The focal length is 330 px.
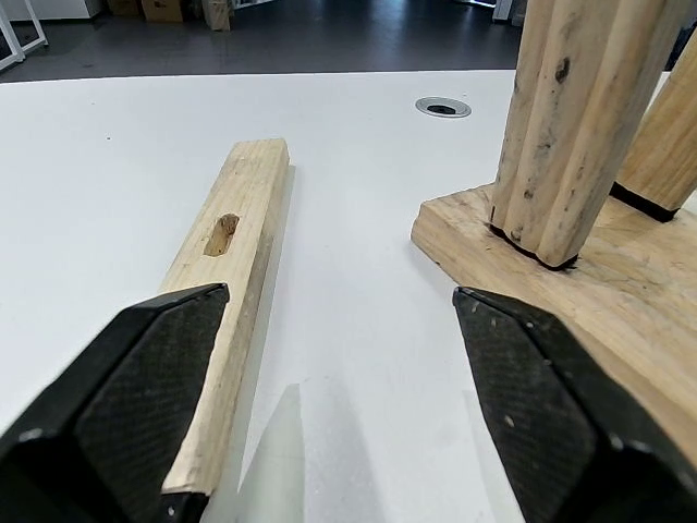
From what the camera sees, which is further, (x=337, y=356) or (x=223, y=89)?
(x=223, y=89)

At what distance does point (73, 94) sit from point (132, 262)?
0.966 feet

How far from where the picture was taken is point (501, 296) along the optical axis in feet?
0.28

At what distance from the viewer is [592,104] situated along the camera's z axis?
0.11 meters

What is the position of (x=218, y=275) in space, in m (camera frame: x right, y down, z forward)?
(-0.057, -0.002, 0.143)

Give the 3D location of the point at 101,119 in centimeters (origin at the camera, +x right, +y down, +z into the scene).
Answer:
(-22.4, -14.4, 29.7)

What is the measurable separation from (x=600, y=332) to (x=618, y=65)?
0.291 ft

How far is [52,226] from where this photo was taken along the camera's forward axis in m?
0.19

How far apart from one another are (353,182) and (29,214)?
0.20 meters

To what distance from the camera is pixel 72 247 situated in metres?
0.18

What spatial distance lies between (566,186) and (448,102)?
0.971 feet

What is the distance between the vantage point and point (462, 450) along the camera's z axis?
0.12 metres

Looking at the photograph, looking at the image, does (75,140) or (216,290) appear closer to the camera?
(216,290)

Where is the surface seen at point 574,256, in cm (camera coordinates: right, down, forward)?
(10.0, -1.0, 14.7)

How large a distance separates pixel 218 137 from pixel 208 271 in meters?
0.19

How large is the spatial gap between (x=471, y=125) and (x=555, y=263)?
24.0 cm

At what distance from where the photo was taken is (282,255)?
0.612 feet

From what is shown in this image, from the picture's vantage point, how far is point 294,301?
16.4 cm

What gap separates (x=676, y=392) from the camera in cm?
10.8

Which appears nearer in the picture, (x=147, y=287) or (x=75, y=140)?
(x=147, y=287)

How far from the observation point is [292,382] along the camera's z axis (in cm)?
13.4

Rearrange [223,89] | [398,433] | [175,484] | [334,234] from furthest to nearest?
[223,89] → [334,234] → [398,433] → [175,484]

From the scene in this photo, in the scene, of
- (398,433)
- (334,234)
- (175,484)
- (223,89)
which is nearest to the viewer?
(175,484)
